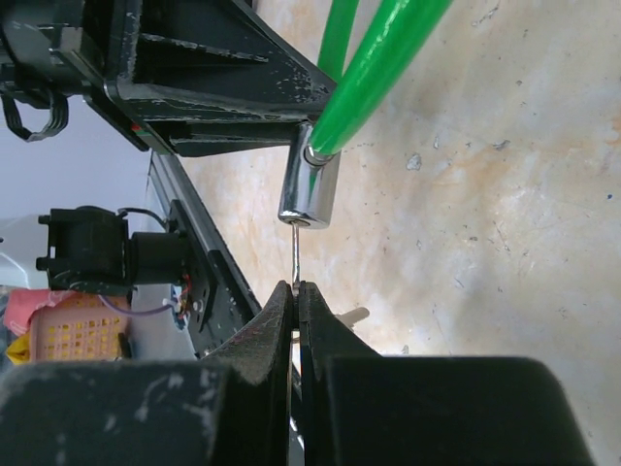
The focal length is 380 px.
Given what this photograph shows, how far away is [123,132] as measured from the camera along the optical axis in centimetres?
16.3

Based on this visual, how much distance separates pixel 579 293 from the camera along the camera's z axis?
12.2cm

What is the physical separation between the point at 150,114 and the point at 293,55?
6.1 cm

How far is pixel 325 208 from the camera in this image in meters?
0.150

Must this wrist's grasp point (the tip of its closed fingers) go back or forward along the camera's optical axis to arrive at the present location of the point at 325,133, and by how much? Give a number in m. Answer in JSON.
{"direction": "back", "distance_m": 0.031}

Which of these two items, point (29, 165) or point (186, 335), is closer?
point (186, 335)

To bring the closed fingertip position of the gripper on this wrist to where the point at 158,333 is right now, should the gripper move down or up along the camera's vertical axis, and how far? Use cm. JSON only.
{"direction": "down", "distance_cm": 13.5}

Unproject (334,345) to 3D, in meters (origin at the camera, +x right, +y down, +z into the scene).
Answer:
(0.005, 0.024, 0.084)

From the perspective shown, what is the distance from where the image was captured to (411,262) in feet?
0.597

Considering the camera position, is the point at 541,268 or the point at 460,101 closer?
the point at 541,268

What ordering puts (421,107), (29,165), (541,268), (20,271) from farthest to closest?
(29,165) → (20,271) → (421,107) → (541,268)

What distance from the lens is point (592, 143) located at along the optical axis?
12.0 cm

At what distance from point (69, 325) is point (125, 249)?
1.485ft

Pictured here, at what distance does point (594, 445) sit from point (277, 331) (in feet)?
0.358

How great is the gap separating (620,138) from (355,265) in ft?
0.431

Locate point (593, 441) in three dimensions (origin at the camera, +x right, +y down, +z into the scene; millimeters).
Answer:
(89, 65, 119)

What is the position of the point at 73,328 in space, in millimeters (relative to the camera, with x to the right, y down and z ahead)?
(-473, 184, 751)

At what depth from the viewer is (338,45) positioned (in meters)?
0.165

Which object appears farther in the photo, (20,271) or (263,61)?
(20,271)

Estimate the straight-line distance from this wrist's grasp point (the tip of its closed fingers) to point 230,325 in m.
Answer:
0.240

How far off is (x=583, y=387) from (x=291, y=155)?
0.130m

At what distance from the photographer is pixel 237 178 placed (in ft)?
1.196

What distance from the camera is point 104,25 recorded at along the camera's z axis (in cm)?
14.2

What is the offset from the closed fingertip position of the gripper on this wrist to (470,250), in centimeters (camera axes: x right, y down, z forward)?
(7.0, -1.4, 0.7)

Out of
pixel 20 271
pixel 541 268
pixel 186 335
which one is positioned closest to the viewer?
pixel 541 268

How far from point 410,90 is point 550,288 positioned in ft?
0.359

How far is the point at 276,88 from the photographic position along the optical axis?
0.150 meters
